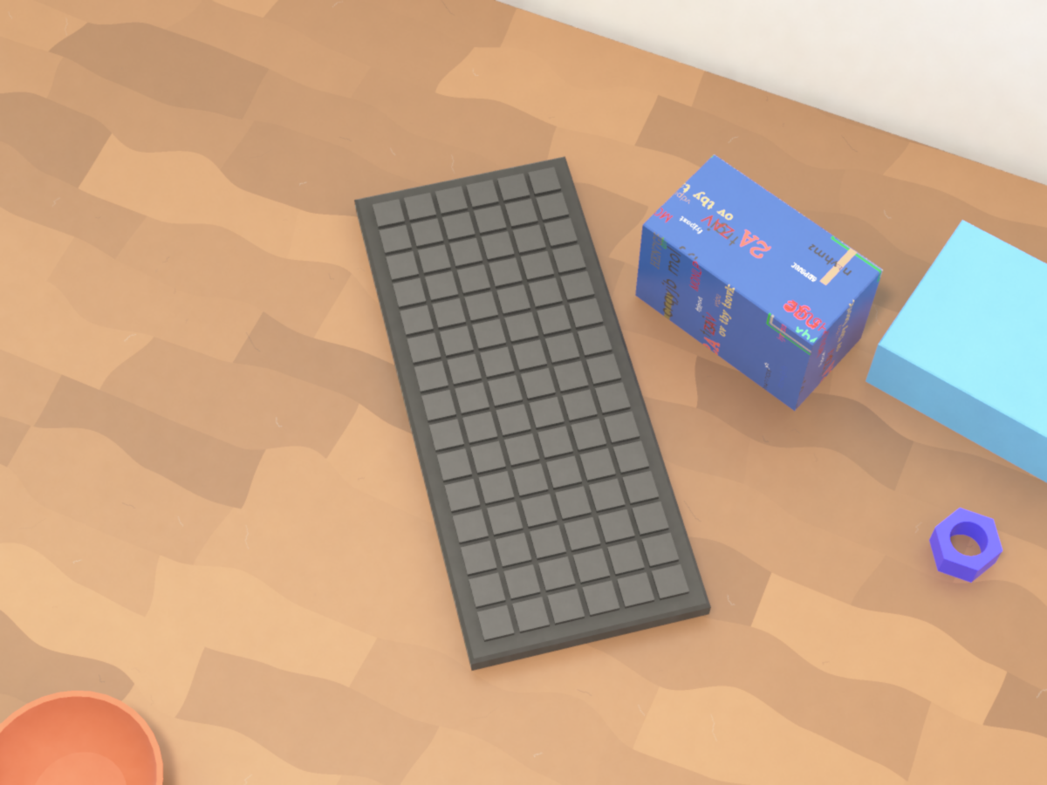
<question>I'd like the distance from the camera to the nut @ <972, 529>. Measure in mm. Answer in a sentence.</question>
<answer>The scene depth at the nut @ <972, 529> is 988 millimetres.</answer>
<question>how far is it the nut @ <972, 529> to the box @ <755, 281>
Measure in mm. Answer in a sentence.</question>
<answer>distance from the nut @ <972, 529> to the box @ <755, 281> is roughly 179 millimetres</answer>
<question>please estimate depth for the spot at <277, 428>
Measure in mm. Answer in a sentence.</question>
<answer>In camera coordinates, the spot at <277, 428> has a depth of 1027 millimetres.</answer>
